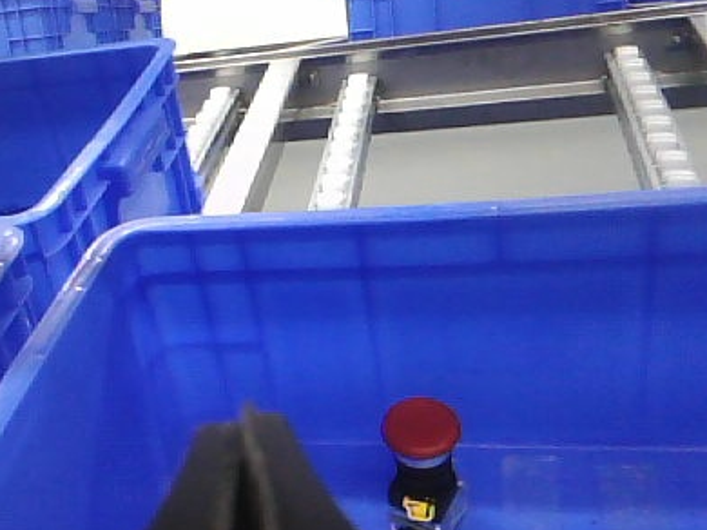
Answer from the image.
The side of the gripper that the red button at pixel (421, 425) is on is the right.
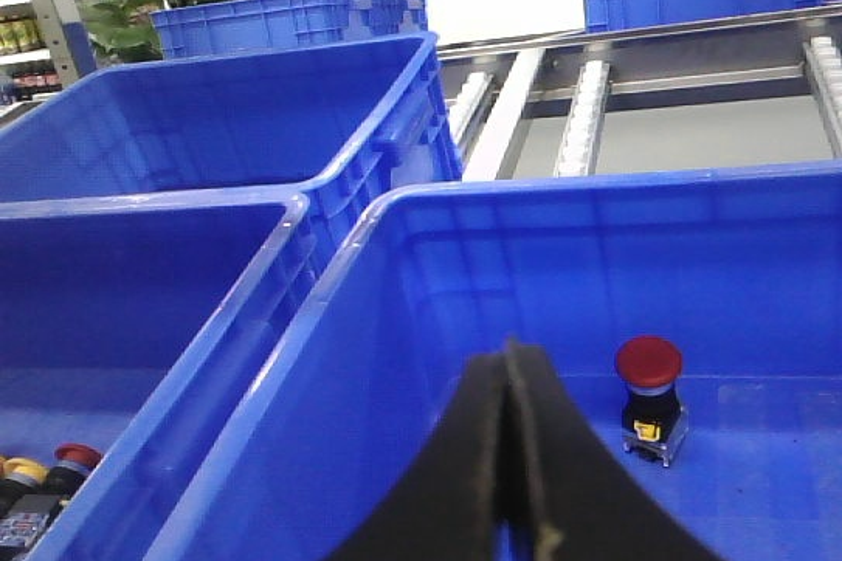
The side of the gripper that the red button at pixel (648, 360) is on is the right.
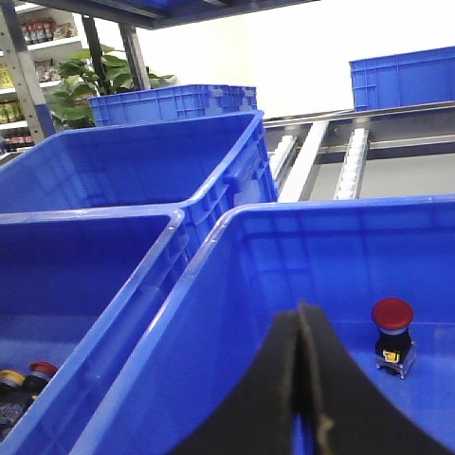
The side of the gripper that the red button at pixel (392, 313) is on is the right.
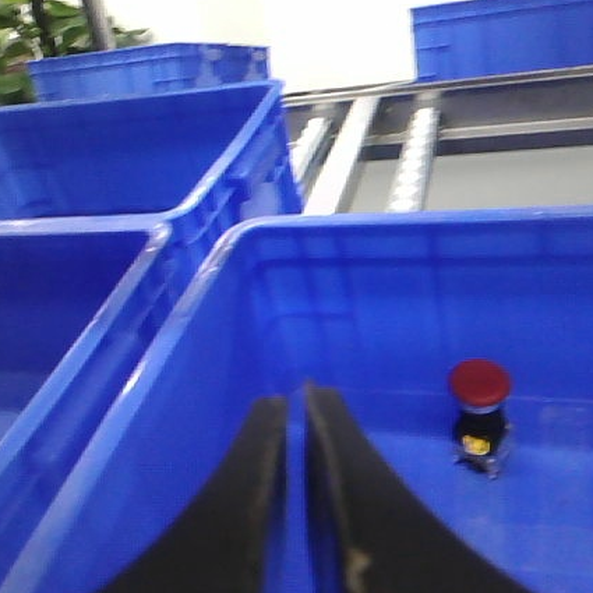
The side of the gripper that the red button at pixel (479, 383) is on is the right.
